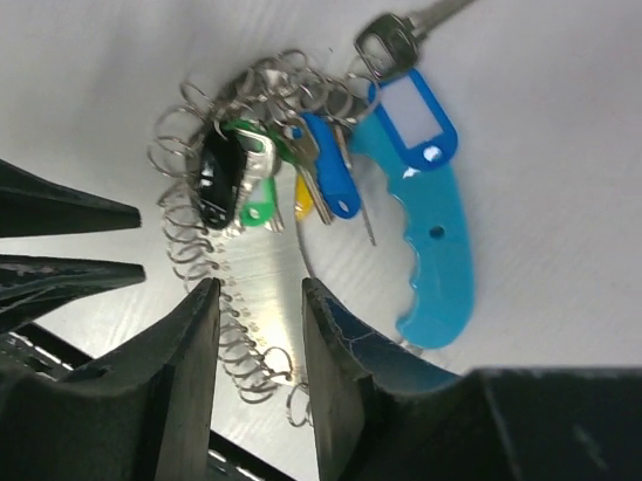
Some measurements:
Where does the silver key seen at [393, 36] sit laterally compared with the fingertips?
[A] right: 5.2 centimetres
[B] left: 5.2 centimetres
[A]
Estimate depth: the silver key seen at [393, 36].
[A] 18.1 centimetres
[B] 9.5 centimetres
[A]
